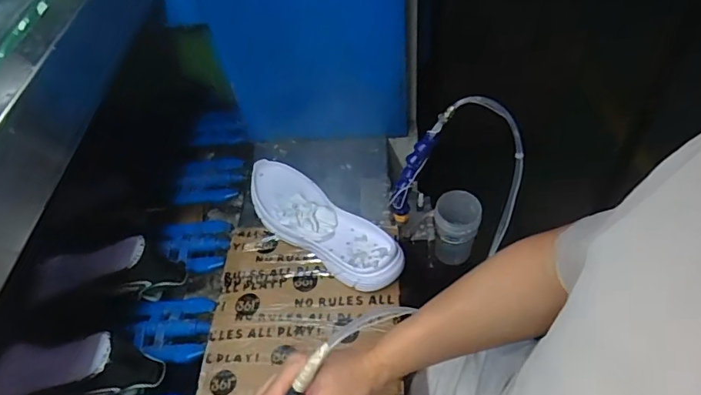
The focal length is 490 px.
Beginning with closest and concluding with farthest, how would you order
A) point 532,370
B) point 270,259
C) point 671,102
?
point 532,370 → point 270,259 → point 671,102

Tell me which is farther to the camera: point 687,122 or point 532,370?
point 687,122

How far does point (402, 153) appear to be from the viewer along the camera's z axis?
97.2cm

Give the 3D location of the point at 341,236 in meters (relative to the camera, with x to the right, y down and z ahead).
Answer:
(-0.014, 0.057, 0.715)

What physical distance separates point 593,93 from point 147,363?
104.5 cm

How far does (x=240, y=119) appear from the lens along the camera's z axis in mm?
970

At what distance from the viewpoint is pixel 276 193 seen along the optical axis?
2.621 ft

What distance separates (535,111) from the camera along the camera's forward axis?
1.070 meters

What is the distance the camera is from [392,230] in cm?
75.4

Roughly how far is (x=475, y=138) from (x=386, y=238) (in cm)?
21.7

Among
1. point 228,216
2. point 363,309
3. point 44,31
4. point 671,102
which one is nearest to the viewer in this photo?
point 44,31

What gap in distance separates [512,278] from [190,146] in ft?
2.526

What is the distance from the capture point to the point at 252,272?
0.718 metres

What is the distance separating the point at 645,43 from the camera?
1018mm

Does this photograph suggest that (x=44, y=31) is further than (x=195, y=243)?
No

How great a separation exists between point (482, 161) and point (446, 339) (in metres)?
0.402

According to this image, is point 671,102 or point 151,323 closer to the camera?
point 151,323

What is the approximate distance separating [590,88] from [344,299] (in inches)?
30.81

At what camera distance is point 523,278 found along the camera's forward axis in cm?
48.0

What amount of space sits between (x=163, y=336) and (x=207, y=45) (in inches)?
18.51

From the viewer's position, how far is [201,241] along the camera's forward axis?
2.610 feet

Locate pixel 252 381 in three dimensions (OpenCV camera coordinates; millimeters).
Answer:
(-122, 227, 605)

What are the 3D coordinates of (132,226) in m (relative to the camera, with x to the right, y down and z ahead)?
(-0.365, 0.049, 0.805)
